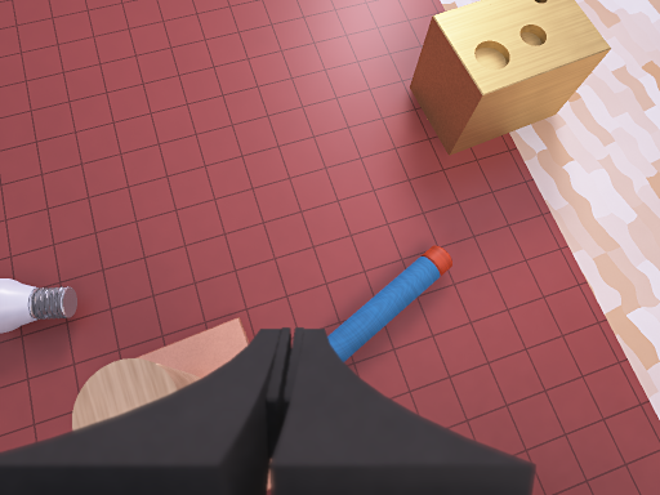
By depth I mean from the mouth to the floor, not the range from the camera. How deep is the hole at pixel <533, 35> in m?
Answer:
0.005 m
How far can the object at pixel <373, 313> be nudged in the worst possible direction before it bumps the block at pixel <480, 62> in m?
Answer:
0.055 m
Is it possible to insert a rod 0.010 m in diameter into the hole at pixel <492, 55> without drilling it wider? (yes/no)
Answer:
yes
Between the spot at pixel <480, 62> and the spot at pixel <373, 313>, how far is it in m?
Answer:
0.123 m
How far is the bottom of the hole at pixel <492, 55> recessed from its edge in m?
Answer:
0.004 m
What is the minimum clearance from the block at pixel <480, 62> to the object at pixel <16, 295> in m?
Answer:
0.194 m
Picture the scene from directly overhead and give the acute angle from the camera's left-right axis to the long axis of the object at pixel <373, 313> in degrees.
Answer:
41 deg
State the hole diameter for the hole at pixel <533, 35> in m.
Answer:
0.012 m
